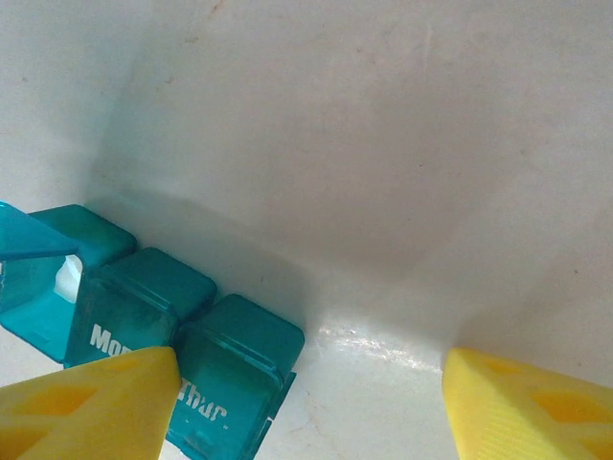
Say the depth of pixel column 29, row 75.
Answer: Approx. 10.9 centimeters
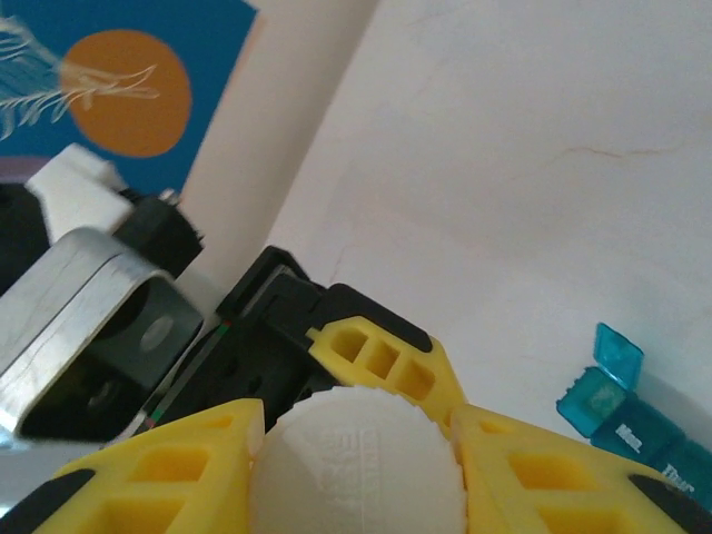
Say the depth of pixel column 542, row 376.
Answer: Approx. 31.1 centimeters
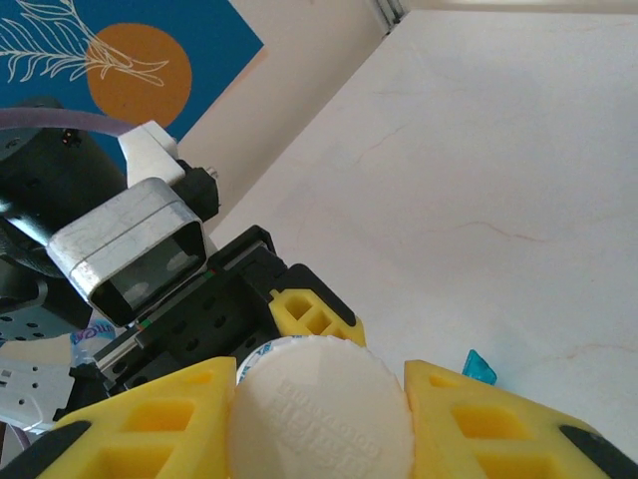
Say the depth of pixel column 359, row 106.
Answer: Approx. 64.9 centimeters
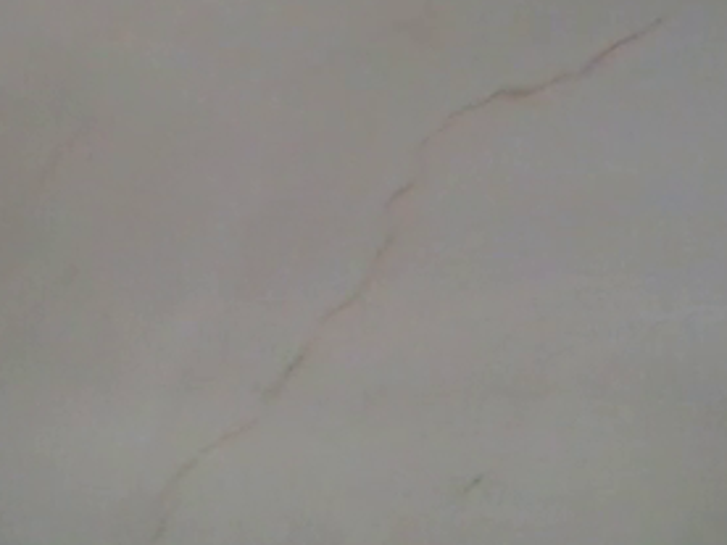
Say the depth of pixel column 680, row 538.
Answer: Approx. 25.3 centimeters
